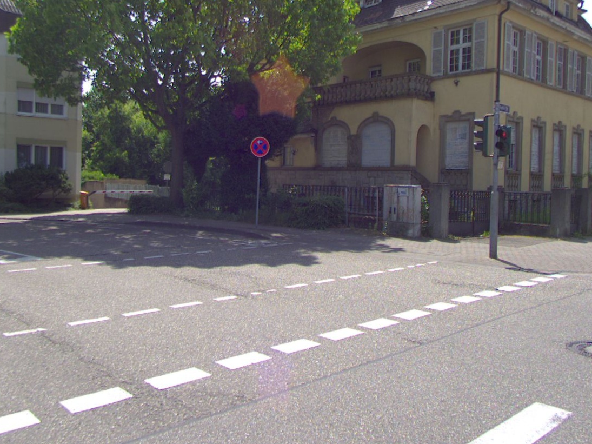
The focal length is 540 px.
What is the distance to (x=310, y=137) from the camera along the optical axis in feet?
89.2

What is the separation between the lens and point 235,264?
10.6 m

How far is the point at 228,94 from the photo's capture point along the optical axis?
20.6 m

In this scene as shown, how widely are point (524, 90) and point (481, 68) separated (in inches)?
104

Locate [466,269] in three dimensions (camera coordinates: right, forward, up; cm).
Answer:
(322, 1079, -85)

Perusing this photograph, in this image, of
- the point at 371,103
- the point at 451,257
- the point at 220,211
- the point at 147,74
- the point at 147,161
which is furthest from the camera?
the point at 147,161

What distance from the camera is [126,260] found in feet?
35.7

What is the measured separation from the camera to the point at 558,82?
26.4 meters

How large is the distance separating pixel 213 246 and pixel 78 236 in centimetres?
450

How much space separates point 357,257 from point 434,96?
14.1m

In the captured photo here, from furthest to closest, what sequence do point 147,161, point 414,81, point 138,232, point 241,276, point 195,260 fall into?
1. point 147,161
2. point 414,81
3. point 138,232
4. point 195,260
5. point 241,276

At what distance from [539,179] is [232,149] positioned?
1463 centimetres

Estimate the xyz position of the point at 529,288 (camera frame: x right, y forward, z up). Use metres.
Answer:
(3.56, 8.82, -0.97)

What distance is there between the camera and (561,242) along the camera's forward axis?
15.7m

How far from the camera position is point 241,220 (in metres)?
19.4

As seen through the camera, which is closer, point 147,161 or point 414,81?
point 414,81

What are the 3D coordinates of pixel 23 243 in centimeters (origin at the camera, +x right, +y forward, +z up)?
(-701, 1319, -56)

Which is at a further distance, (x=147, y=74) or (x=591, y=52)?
(x=591, y=52)

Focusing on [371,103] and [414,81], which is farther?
[371,103]

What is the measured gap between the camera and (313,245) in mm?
14136

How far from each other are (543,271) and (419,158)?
1462 cm

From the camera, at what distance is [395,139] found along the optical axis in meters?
23.7

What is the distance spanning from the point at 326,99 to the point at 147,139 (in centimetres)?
2853
